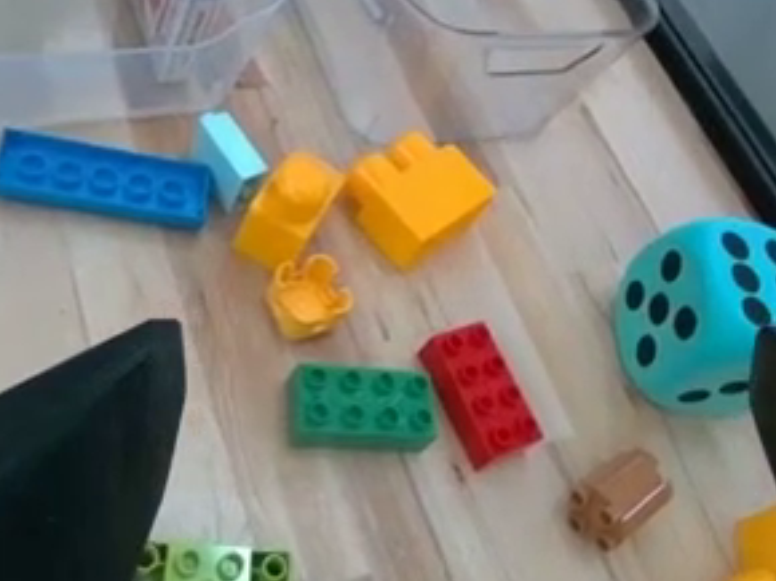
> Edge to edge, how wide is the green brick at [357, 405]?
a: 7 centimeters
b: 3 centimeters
b
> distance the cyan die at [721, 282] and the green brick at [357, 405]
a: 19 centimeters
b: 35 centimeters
a
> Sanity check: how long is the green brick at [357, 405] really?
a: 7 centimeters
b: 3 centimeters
a
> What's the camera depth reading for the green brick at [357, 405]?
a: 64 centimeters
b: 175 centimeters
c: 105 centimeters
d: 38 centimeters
d
